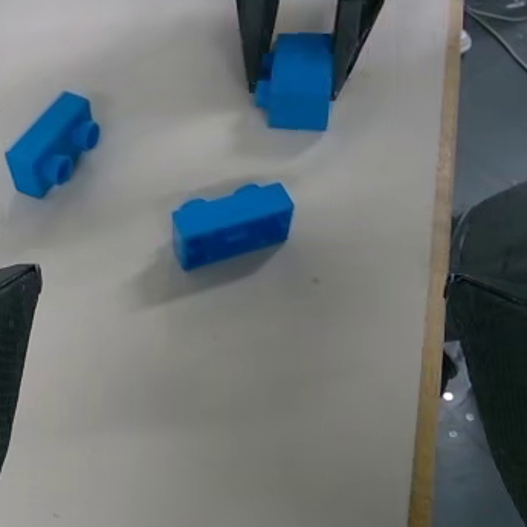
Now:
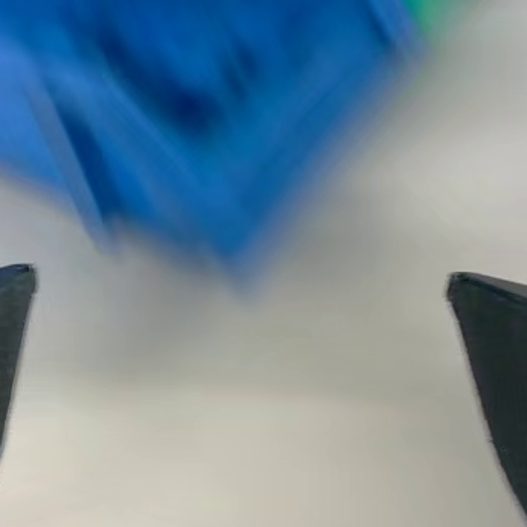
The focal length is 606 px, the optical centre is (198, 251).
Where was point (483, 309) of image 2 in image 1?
on the gripper
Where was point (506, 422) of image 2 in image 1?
on the gripper
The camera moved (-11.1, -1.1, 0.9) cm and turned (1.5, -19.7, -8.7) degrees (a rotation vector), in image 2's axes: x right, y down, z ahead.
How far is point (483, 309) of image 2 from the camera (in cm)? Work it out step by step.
Match in image 1: it moves with the camera, so can't triangulate
Depth ≈ 9.2 cm
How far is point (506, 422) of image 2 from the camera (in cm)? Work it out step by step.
Match in image 1: it moves with the camera, so can't triangulate
Depth ≈ 8.5 cm
